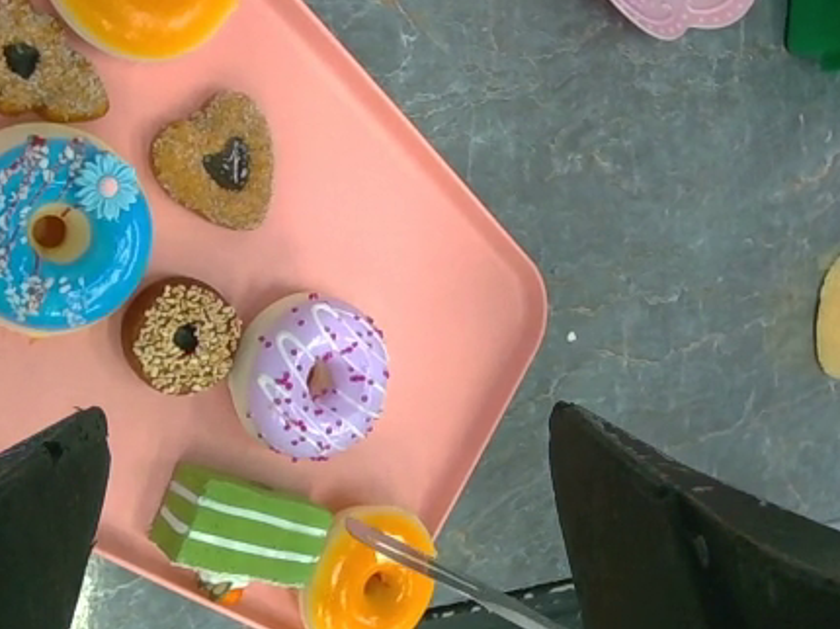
Someone meant to say 'the left one' of the blue donut at 40,215 and the heart cookie at 210,157, as the camera sees them, but said 'the right one' by mistake. Which did they intend, the heart cookie at 210,157 or the blue donut at 40,215?
The blue donut
Does the heart cookie at 210,157 come after or before the image centre in a left-to-right scan?
Before
If one person said the blue donut at 40,215 is left of the big toy donut at 309,374 and another said the big toy donut at 309,374 is left of the blue donut at 40,215, which claim would be wrong, the first claim or the second claim?
The second claim
If objects in the photo were listed from top to bottom, which of the blue donut at 40,215 or the big toy donut at 309,374 would come earlier?
The blue donut
If the items were numbered upward starting from the bottom of the picture, which of the big toy donut at 309,374 or the heart cookie at 210,157 gets the smaller number?
The big toy donut
